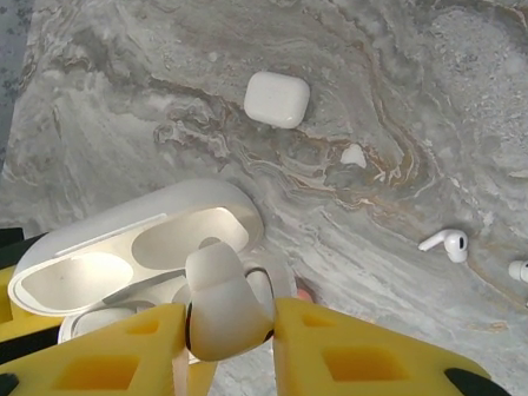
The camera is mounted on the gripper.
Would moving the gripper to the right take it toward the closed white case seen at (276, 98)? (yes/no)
yes
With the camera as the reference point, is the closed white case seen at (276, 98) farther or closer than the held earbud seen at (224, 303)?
farther
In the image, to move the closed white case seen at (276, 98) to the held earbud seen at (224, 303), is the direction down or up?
down
